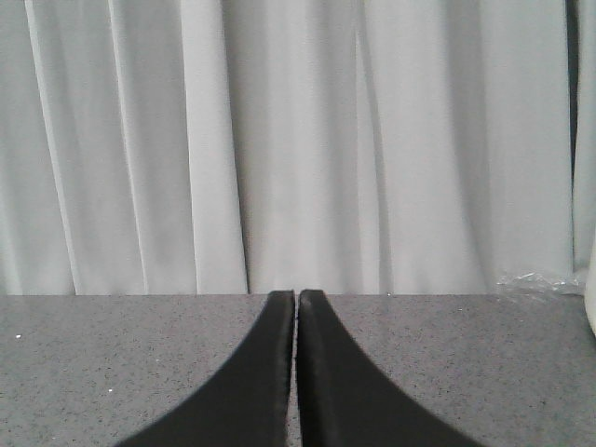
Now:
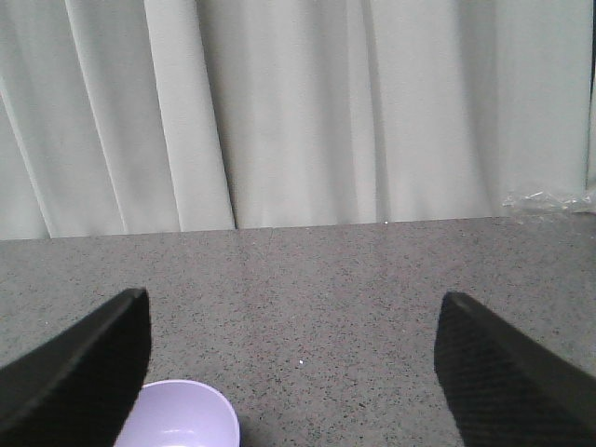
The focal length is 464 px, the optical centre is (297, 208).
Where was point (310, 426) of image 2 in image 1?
out of view
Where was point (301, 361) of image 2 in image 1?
hidden
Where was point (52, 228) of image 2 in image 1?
[79, 286]
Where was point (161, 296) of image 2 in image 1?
[178, 353]
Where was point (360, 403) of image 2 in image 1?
out of view
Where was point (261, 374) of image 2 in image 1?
hidden
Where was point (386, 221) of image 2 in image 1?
[389, 293]
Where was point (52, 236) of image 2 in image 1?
[78, 293]
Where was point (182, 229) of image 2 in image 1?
[199, 292]
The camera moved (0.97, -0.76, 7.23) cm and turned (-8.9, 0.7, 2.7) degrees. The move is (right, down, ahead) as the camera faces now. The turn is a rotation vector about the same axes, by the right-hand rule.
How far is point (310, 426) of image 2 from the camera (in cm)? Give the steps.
Same point in image 1: out of view, so can't triangulate
Depth by eye ≈ 41.9 cm
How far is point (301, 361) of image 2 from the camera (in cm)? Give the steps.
Same point in image 1: hidden, so can't triangulate
Depth by eye ≈ 49.1 cm
